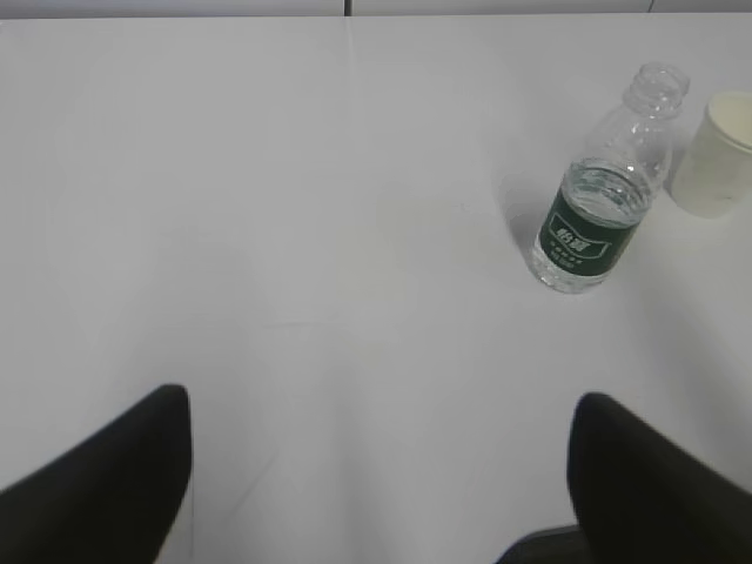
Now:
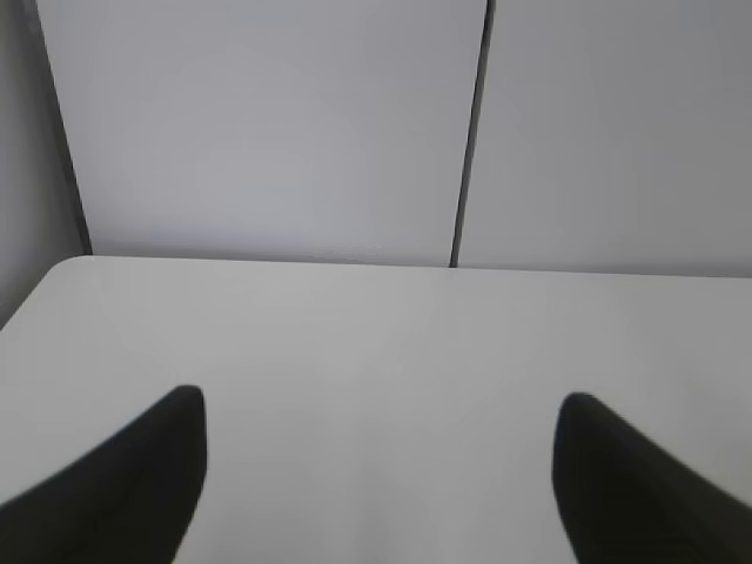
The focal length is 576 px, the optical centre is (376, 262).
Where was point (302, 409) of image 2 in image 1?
[224, 128]
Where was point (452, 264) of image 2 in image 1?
[347, 12]
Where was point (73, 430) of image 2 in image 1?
[30, 153]
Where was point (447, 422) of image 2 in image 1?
[343, 129]
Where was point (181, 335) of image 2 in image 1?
[105, 79]
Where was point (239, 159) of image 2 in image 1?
out of view
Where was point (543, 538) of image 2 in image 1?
[413, 194]
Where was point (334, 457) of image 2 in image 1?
[254, 158]
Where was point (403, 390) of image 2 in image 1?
[307, 110]
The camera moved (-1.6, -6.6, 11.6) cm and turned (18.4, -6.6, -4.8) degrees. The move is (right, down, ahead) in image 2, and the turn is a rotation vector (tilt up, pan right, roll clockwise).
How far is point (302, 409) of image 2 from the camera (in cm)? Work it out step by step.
In image 1: (224, 128)
Lens distortion: small
Without the rotation = (224, 128) rotated by (-18.4, 6.6, 4.8) degrees = (300, 307)
Shift in y = 307 − 409 = -102 px
Pixels from centre = 307 − 262 = 45 px
Depth = (focal length × move down − pixels from centre × move ahead) ÷ shift = (576 × (-6.6) − 45 × 11.6) ÷ (-102) = (-3801.6 − 522) ÷ (-102) = -4323.6 ÷ (-102) = 42.4 cm
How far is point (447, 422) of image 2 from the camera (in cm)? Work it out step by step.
In image 1: (343, 129)
Lens distortion: small
Without the rotation = (343, 129) rotated by (-18.4, 6.6, 4.8) degrees = (413, 317)
Shift in y = 317 − 422 = -105 px
Pixels from centre = 317 − 262 = 55 px
Depth = (focal length × move down − pixels from centre × move ahead) ÷ shift = (576 × (-6.6) − 55 × 11.6) ÷ (-105) = (-3801.6 − 638) ÷ (-105) = -4439.6 ÷ (-105) = 42.3 cm
